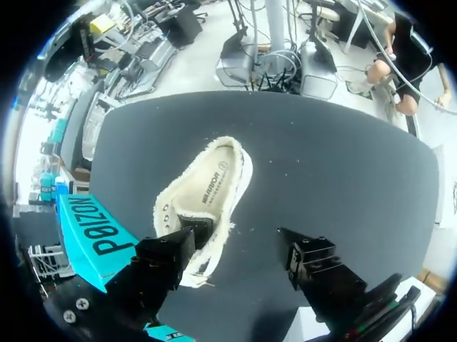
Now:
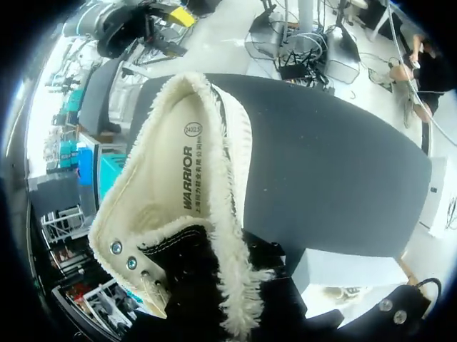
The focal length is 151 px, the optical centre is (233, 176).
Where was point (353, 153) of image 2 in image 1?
[349, 172]
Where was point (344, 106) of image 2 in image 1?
[327, 109]
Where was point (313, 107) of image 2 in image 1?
[282, 117]
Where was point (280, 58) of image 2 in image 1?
[253, 83]
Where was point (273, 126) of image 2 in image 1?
hidden
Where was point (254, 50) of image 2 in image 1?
[226, 77]
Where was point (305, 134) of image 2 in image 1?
[275, 156]
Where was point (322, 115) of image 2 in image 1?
[297, 125]
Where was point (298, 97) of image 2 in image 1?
[260, 107]
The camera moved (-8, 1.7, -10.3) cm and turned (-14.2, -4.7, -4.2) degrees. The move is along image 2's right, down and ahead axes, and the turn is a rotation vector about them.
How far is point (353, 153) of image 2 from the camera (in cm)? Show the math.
Match in image 1: (349, 172)
Lens distortion: too large to triangulate
Estimated depth ≈ 27.7 cm
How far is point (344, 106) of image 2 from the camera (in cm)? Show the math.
Match in image 1: (327, 109)
Lens distortion: too large to triangulate
Estimated depth ≈ 26.8 cm
